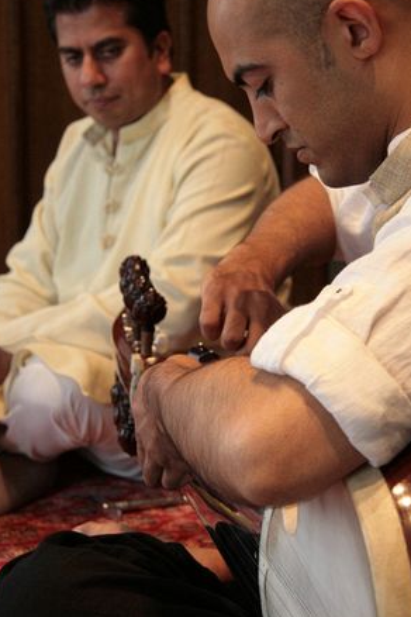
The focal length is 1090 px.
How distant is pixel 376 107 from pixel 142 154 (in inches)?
79.2

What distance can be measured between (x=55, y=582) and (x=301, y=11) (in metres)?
0.83

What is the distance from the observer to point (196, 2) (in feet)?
13.7

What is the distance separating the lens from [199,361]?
5.36ft

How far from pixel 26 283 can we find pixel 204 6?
138 cm

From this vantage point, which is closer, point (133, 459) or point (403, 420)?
point (403, 420)

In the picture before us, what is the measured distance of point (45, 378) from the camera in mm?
3014

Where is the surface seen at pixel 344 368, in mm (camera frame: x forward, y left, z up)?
(1075, -136, -59)

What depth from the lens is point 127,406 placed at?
85.0 inches

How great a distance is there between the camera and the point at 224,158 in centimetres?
313

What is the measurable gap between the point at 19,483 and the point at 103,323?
492 mm

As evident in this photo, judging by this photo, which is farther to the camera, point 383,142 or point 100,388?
point 100,388

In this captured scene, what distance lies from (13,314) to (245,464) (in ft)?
8.16

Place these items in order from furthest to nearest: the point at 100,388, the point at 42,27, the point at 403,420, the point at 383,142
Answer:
the point at 42,27 > the point at 100,388 > the point at 383,142 > the point at 403,420

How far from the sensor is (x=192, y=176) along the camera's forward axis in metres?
3.15

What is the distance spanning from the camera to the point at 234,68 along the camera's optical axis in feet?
4.77

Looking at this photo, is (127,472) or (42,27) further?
(42,27)

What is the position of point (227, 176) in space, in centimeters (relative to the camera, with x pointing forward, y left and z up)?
(311, -6, 38)

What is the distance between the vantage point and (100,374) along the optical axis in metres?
2.98

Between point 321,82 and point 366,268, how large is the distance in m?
0.36

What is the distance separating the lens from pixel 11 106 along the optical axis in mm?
4293

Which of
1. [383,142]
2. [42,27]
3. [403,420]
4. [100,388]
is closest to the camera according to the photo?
[403,420]

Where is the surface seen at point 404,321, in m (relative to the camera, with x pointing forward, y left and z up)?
(1.08, -0.20, -0.01)
